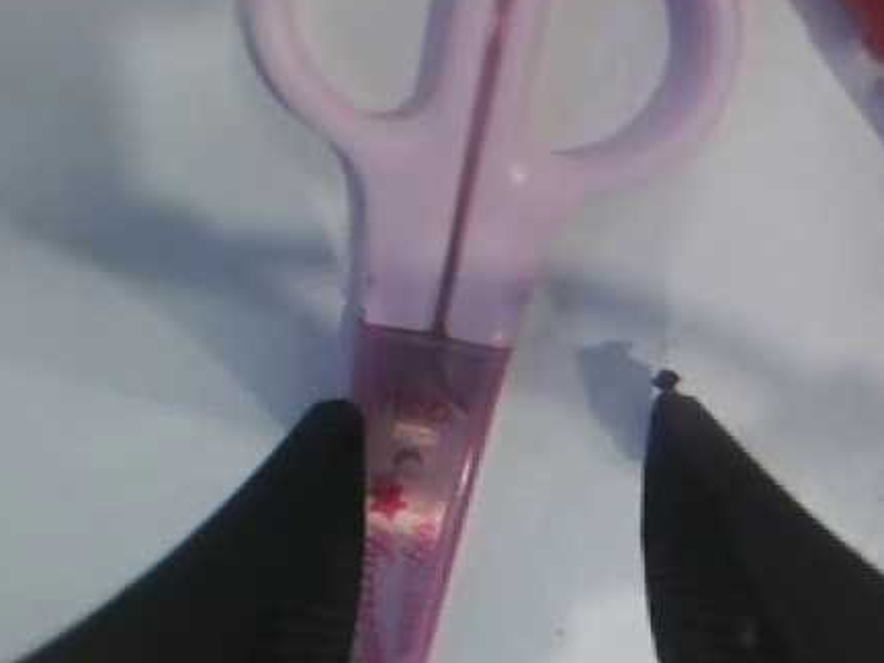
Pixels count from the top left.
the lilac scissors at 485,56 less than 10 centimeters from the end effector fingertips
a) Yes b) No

a

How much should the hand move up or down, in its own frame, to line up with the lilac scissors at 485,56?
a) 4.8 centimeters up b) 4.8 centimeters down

a

